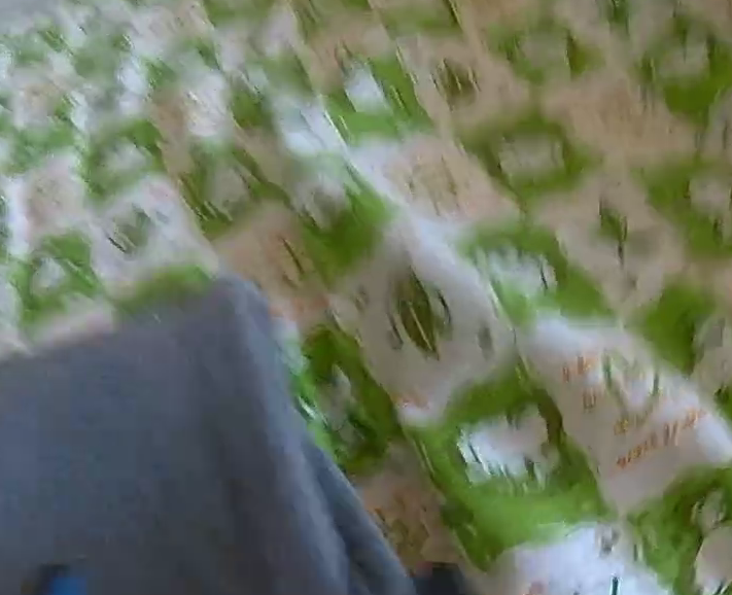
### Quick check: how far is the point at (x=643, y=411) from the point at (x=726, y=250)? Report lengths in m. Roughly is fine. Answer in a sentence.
The distance from the point at (x=643, y=411) to the point at (x=726, y=250) is 0.06 m.

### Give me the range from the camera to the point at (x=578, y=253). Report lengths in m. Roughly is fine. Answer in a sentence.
The camera is separated from the point at (x=578, y=253) by 0.18 m.

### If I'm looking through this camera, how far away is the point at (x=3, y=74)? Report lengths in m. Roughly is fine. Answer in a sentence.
The point at (x=3, y=74) appears at a camera distance of 0.32 m.

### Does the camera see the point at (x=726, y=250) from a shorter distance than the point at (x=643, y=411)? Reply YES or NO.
NO.

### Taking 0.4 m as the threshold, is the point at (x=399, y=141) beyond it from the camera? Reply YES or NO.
NO.

